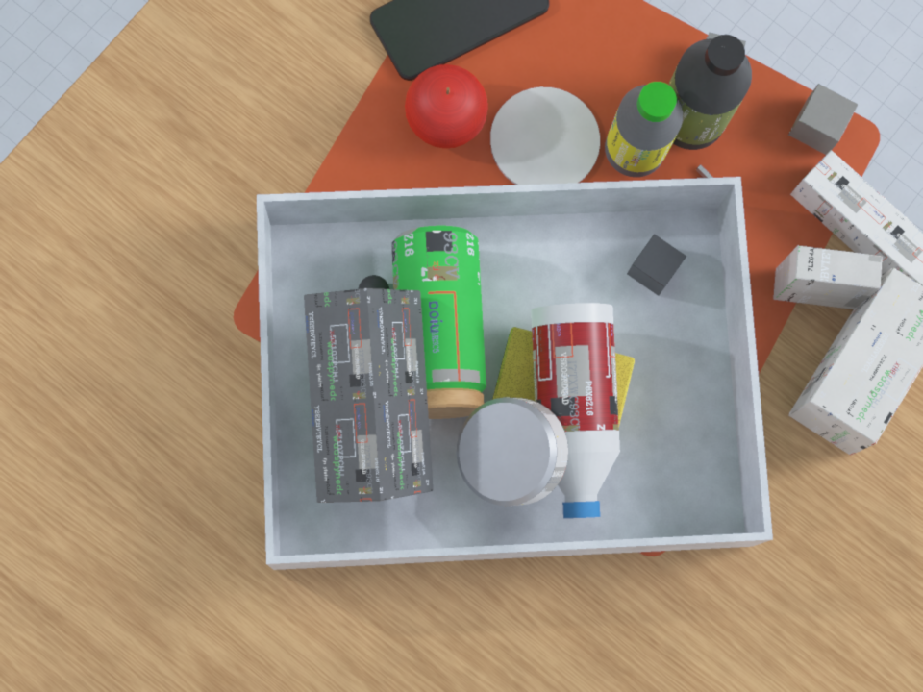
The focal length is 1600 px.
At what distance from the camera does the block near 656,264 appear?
135 cm
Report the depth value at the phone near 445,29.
141 cm
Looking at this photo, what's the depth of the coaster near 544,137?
140 cm
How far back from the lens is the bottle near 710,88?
129 cm
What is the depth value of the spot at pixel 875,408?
129 cm
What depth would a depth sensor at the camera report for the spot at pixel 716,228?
139 cm
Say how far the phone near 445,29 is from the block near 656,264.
28 cm
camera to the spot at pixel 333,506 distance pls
133 cm
